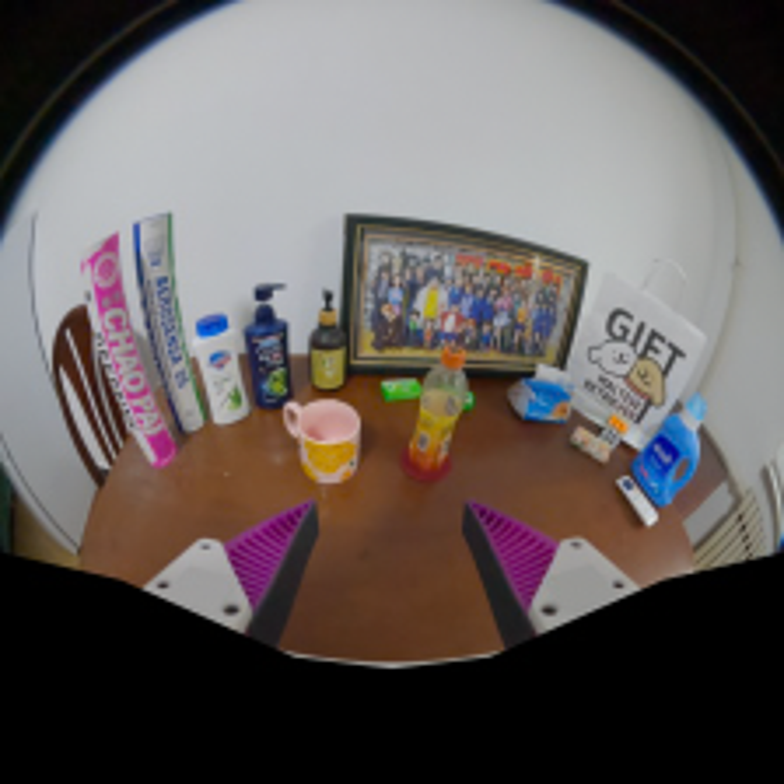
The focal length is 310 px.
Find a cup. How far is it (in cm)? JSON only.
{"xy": [323, 432], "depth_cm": 49.7}
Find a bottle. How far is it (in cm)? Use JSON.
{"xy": [264, 337], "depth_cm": 48.1}
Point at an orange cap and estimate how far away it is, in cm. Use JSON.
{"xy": [453, 358], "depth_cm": 37.2}
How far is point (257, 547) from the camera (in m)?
0.096
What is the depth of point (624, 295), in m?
0.517
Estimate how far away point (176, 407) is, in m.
0.445
